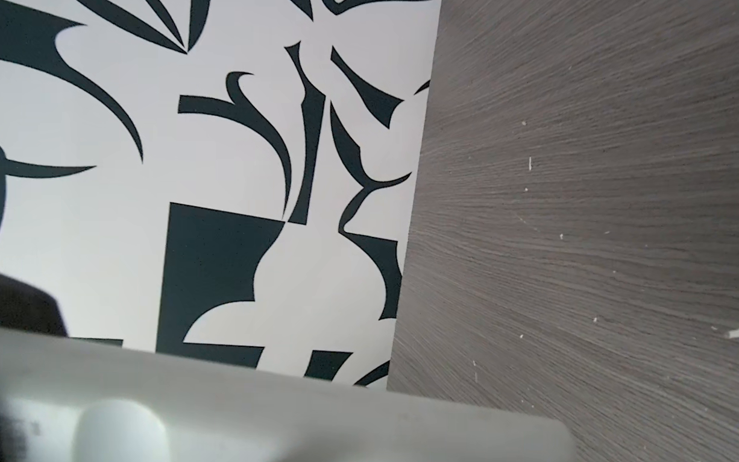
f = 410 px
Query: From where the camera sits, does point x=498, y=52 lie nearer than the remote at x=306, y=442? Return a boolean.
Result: false
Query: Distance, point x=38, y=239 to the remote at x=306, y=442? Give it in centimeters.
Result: 54.5cm
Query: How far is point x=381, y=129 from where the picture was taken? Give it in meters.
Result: 0.591m
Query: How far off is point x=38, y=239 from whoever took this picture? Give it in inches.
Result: 19.9in
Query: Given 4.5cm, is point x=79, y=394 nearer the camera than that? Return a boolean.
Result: false
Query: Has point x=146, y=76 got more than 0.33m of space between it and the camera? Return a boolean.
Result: true
